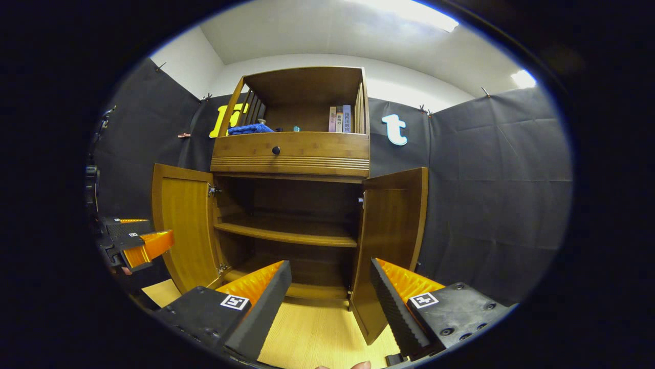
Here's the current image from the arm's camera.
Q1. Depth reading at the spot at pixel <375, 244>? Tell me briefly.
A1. Roughly 36.2 cm from the viewpoint.

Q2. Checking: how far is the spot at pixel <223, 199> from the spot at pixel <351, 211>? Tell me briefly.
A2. Somewhere around 64.3 cm.

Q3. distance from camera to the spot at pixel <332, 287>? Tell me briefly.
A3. 59.4 cm.

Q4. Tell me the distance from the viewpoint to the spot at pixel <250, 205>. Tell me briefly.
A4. The camera is 84.8 cm from the spot at pixel <250, 205>.

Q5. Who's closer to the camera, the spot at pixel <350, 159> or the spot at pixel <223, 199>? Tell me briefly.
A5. The closer one is the spot at pixel <350, 159>.

